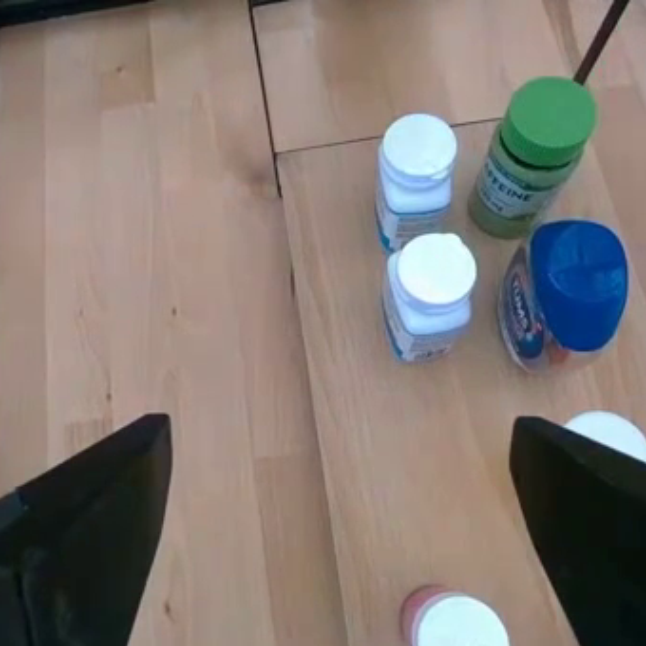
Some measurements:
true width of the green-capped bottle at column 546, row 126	2in
